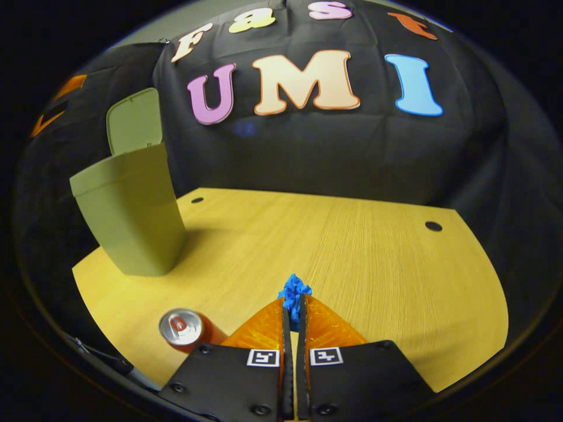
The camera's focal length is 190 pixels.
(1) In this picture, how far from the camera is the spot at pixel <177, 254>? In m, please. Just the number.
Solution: 0.403
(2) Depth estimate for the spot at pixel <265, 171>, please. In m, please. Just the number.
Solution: 0.718
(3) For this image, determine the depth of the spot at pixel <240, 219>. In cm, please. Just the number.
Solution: 55.9
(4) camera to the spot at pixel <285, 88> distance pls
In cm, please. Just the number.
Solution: 52.6
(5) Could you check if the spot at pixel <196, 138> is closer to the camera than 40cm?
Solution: no
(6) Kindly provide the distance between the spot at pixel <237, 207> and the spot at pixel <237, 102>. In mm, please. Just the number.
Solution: 472
